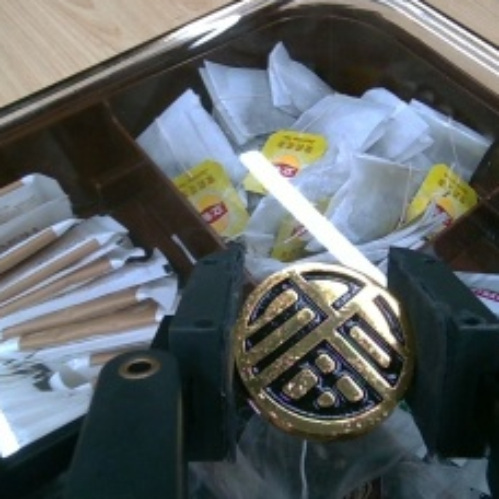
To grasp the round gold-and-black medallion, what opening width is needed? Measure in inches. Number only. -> 1.1
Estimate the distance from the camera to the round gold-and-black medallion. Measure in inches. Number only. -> 3.2
